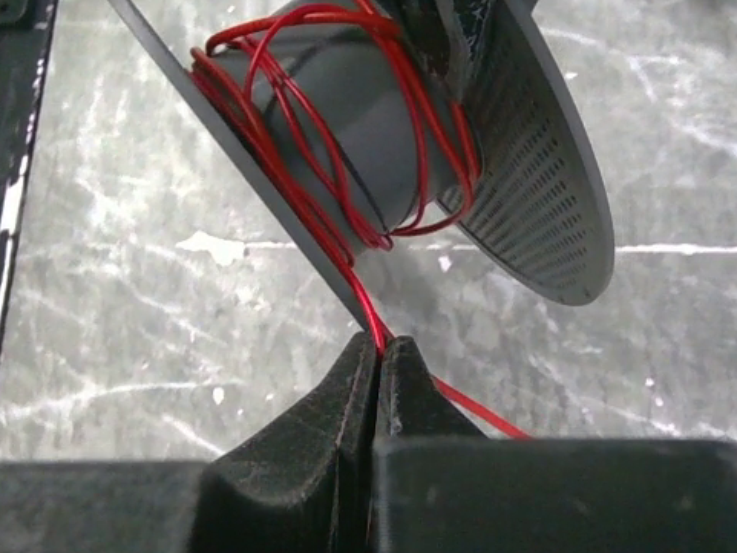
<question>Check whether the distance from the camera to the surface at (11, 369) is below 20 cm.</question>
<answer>no</answer>
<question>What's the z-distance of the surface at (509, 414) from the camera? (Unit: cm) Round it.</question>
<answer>34 cm</answer>
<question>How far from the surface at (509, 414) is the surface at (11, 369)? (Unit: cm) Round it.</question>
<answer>28 cm</answer>
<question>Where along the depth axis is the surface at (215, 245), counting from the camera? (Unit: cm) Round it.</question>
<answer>39 cm</answer>
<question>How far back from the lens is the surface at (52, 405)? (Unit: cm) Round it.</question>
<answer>38 cm</answer>
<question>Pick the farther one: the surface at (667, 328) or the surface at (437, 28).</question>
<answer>the surface at (667, 328)</answer>
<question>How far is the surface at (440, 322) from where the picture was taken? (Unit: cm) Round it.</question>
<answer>35 cm</answer>
